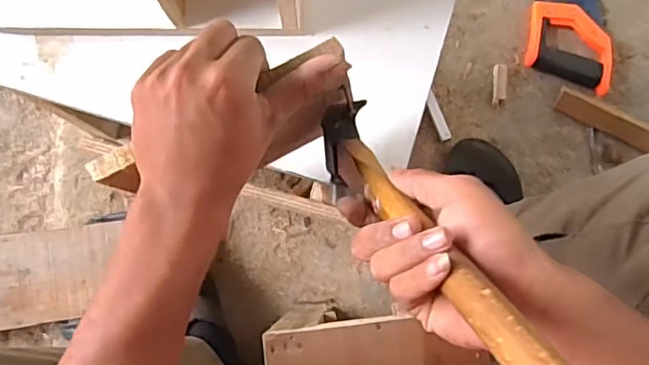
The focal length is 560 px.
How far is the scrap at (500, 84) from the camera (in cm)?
81.1
